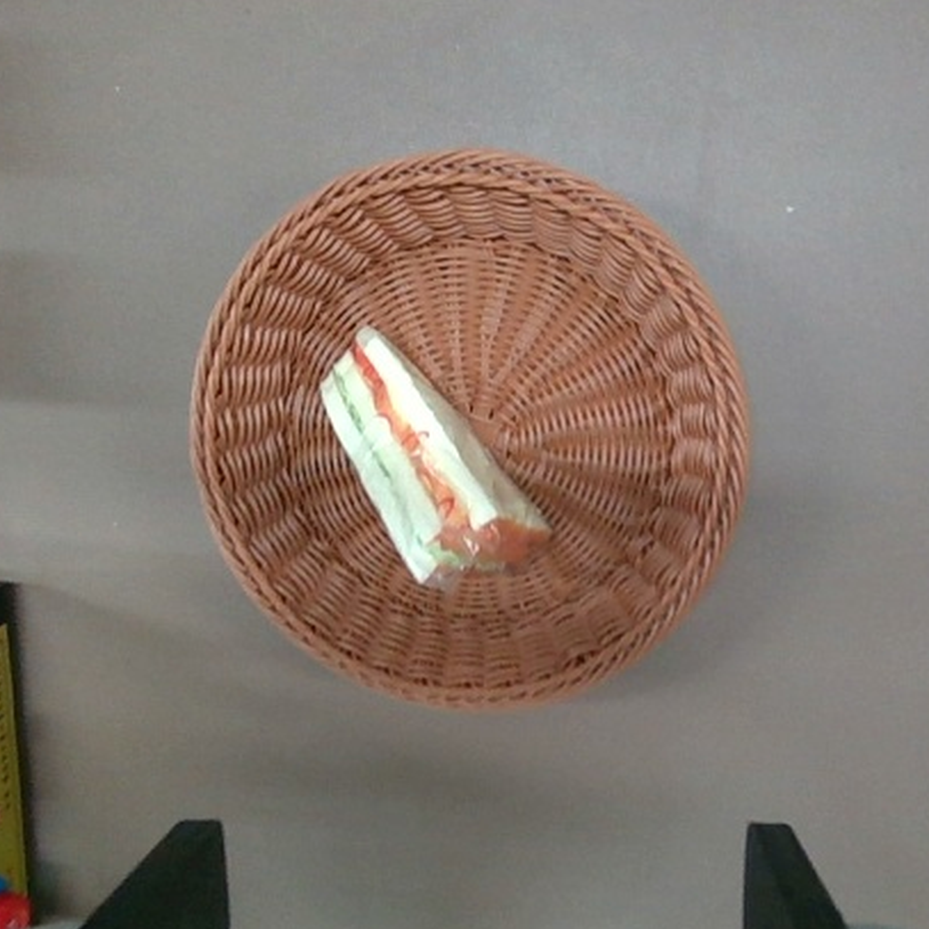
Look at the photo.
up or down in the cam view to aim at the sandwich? up
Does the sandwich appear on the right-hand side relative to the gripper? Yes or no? No
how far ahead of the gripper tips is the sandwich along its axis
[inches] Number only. 10.5
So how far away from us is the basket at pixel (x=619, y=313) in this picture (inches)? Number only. 19.0
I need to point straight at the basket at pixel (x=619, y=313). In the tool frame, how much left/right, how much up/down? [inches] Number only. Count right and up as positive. [1.9, 5.0]
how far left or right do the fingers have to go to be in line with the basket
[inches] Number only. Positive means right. 1.9
